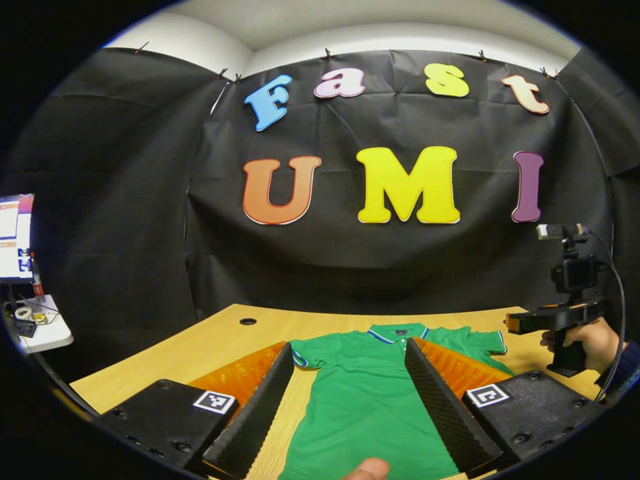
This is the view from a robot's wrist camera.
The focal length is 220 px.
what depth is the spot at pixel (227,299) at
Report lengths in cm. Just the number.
86.5

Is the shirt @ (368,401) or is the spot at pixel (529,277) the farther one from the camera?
spot at pixel (529,277)

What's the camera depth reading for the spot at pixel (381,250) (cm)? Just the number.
71.9

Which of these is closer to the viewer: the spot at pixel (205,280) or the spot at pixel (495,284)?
spot at pixel (495,284)

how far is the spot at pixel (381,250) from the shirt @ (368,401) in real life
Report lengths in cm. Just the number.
55.7

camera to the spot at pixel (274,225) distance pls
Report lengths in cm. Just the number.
79.3

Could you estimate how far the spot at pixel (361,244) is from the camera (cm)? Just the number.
73.5

